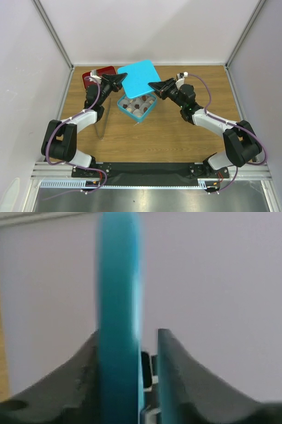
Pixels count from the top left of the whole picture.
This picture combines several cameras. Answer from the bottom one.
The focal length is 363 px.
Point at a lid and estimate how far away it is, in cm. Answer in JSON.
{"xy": [118, 299], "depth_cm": 10.4}
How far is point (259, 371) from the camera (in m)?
0.85
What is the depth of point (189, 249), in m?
0.90
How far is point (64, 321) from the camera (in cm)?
86.5
